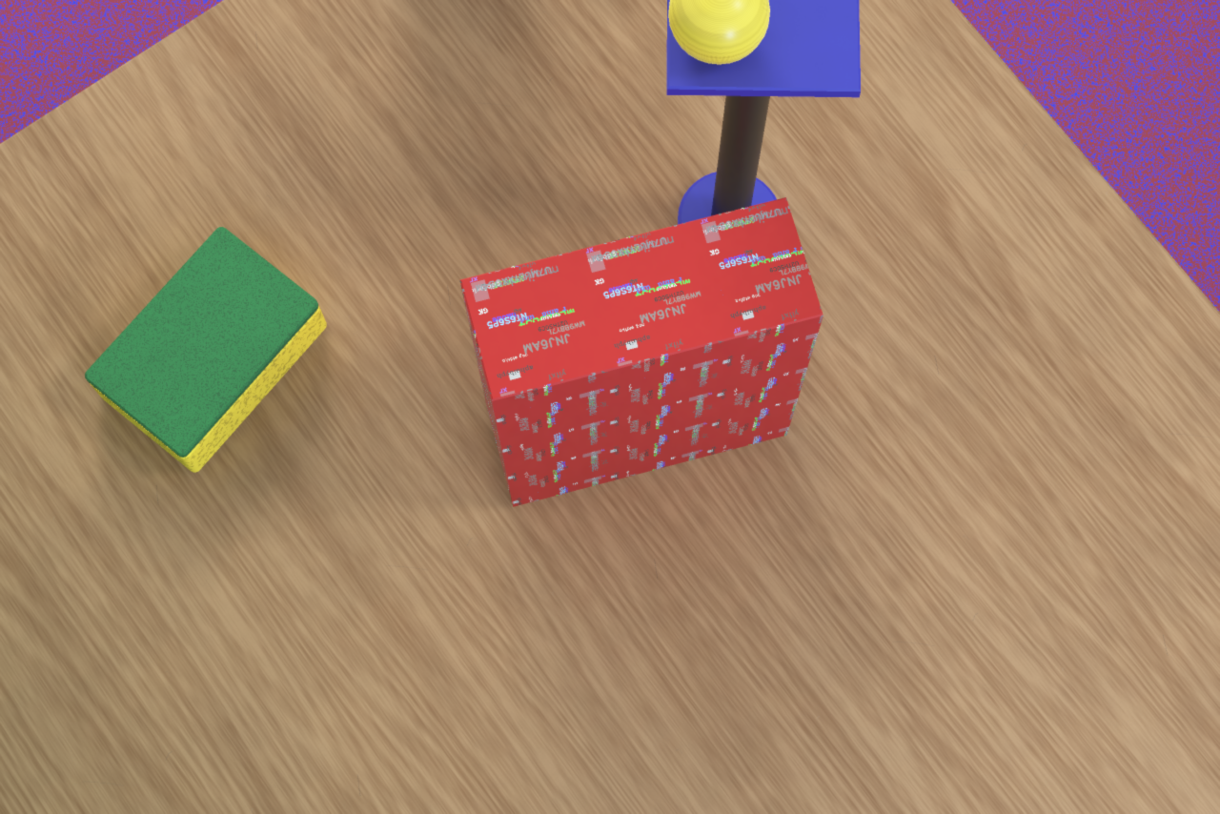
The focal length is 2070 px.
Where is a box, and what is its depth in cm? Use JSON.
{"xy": [644, 349], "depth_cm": 93.0}
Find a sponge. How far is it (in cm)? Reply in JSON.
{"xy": [207, 349], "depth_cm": 110.7}
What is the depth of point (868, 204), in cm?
117.1
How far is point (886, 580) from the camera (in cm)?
111.1
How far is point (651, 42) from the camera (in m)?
1.199
